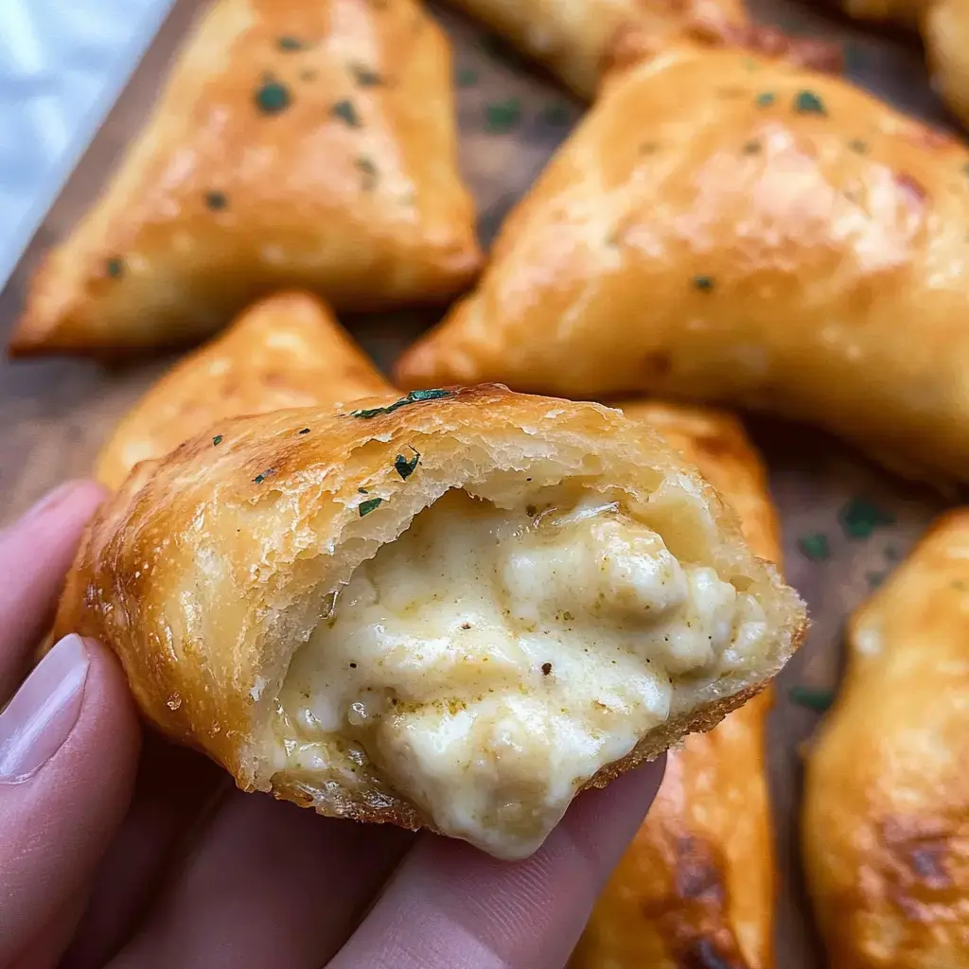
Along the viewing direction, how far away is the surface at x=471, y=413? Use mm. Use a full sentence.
The range from the camera to the surface at x=471, y=413 is 139 mm.
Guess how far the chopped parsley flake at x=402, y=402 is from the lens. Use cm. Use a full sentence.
Along the camera's viewing axis, the chopped parsley flake at x=402, y=402 is 14.7 cm out.
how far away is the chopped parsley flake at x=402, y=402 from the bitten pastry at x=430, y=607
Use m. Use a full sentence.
The distance from the bitten pastry at x=430, y=607 to the chopped parsley flake at x=402, y=402 is 0.020 m.
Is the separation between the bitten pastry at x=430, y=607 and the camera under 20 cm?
yes
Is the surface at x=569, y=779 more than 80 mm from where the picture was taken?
yes
